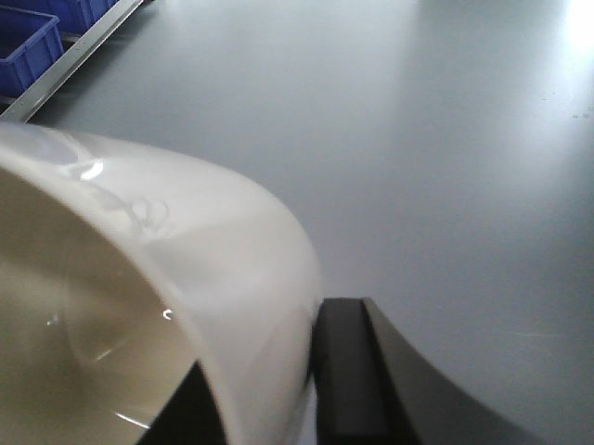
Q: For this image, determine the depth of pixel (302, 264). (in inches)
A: 4.5 in
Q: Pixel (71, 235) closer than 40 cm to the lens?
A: yes
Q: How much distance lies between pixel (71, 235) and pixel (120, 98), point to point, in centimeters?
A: 204.7 cm
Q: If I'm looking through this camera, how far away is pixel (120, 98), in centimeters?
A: 201.9 cm
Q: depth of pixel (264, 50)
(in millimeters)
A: 2126 mm
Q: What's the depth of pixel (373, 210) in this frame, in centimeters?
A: 140.9 cm
